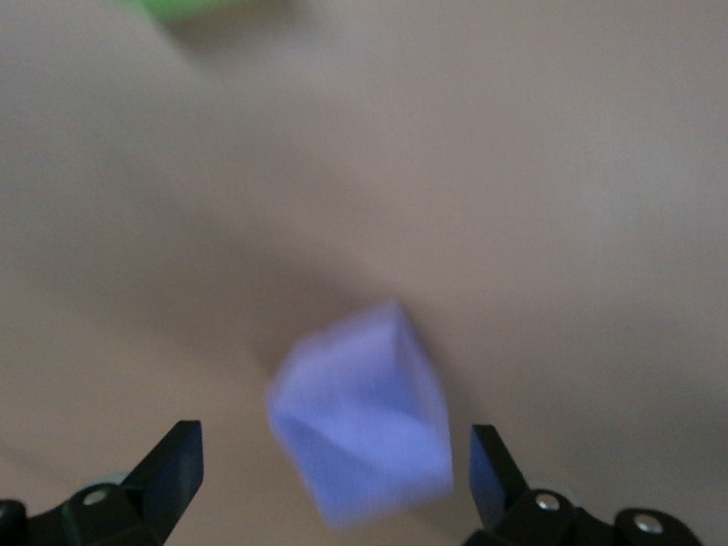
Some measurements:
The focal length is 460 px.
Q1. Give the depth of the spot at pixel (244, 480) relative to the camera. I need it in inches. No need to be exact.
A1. 10 in

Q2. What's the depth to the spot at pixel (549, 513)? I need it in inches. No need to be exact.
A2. 4 in

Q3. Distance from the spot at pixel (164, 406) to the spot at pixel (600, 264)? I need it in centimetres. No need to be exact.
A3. 24 cm

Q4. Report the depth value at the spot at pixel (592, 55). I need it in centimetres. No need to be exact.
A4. 19 cm

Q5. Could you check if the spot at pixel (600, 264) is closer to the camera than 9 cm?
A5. nope

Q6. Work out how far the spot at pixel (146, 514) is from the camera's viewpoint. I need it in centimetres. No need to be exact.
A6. 11 cm

